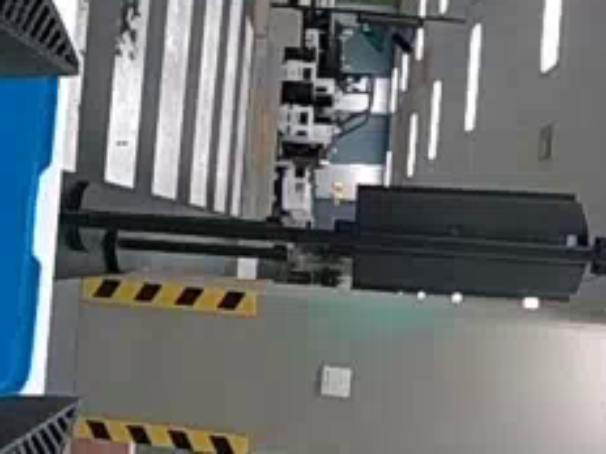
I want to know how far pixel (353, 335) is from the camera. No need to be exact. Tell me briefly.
Its depth is about 246 cm.
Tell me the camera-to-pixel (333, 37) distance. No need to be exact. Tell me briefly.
I'd say 883 cm.
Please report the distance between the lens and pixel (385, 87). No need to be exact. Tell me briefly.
Depth: 896 cm.
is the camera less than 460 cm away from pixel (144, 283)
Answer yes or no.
Yes
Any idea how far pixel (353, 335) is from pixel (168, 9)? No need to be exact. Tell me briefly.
roughly 228 cm
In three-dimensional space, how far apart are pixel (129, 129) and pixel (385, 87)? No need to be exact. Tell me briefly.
roughly 661 cm
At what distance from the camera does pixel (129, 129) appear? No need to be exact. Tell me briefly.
295 cm from the camera.
